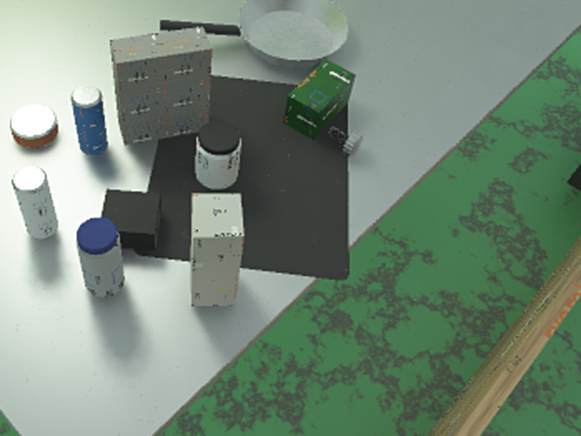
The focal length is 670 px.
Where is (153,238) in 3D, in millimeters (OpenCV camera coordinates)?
(-220, 34, 1062)

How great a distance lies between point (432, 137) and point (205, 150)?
0.473 metres

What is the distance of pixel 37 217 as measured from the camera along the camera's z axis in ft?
3.353

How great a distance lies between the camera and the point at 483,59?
1480mm

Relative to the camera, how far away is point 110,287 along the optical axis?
1.009 metres

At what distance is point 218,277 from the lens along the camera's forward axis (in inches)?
38.50

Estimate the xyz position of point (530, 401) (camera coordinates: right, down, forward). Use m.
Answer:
(0.572, 0.439, 1.716)

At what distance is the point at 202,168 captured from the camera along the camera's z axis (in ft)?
3.747

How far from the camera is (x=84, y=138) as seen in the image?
1.149m

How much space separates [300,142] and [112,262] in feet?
1.536

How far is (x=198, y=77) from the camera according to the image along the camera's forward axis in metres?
1.134

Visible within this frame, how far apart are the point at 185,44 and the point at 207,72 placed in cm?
6.6

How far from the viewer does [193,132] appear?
4.094ft

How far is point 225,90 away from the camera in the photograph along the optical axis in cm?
132.5

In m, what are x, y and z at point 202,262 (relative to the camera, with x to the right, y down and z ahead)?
(-0.125, 0.062, 0.938)
